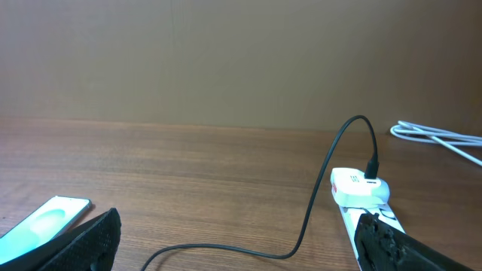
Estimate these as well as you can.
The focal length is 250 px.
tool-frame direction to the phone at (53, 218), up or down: down
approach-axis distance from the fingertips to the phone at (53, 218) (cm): 18
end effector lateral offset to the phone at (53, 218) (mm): left 260
